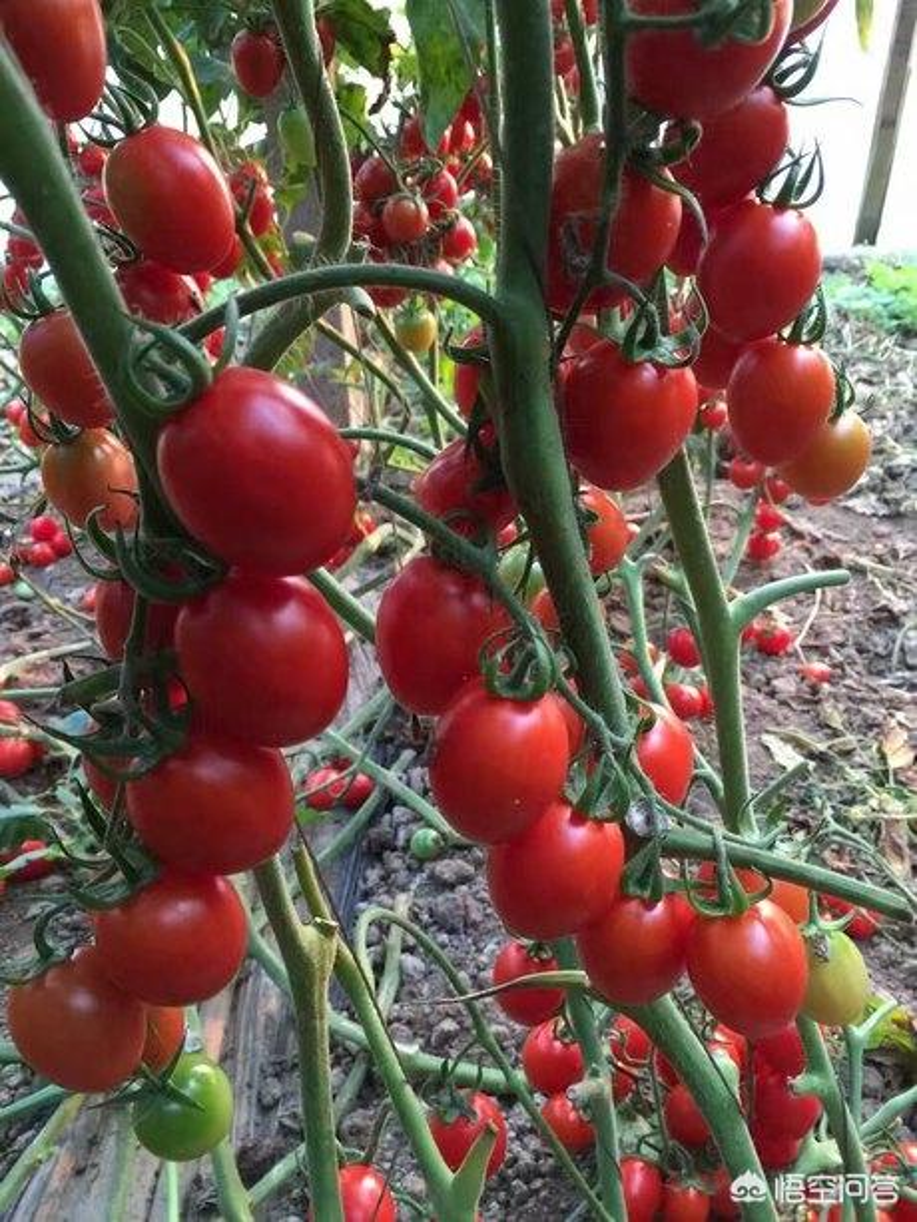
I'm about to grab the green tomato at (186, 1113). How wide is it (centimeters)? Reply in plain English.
The real-world width of the green tomato at (186, 1113) is close to 2.6 centimeters.

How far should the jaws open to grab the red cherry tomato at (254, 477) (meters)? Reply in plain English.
The true width of the red cherry tomato at (254, 477) is 0.030 meters.

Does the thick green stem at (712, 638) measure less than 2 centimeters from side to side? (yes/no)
yes

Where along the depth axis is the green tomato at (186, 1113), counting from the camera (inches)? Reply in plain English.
From the lens, the green tomato at (186, 1113) is about 15.2 inches away.

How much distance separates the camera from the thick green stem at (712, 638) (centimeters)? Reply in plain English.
From the viewpoint of this photo, the thick green stem at (712, 638) is 40.6 centimeters away.

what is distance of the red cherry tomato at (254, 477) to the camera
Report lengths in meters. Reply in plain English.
From the lens, the red cherry tomato at (254, 477) is about 0.264 meters away.

